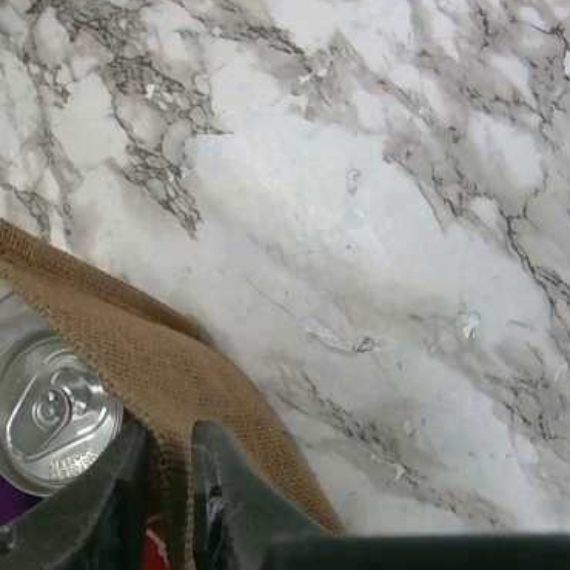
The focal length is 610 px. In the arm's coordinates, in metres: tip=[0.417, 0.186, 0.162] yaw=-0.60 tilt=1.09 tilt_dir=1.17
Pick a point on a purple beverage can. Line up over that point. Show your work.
Purple beverage can: pixel (3, 502)
Going straight down, the gripper lands at: (172, 430)
Error right in the picture ~ -0.074 m
Error up in the picture ~ -0.021 m
Picture right, in the arm's axes = (cos(yaw), sin(yaw)) = (cos(-0.60), sin(-0.60)) = (0.825, -0.565)
Picture up, in the arm's axes = (-sin(yaw), cos(yaw)) = (0.565, 0.825)
Move = error right * picture right + error up * picture up = -0.074 * (0.825, -0.565) + (-0.021) * (0.565, 0.825) = (-0.073, 0.024) m
Target = tip + move = (0.417, 0.186) + (-0.073, 0.024) = (0.344, 0.210) m
Length of the move = sqrt((-0.073)**2 + 0.024**2) = 0.077 m
Lined up before moving (within 0.02 m)? 0.077 >= 0.02, so no
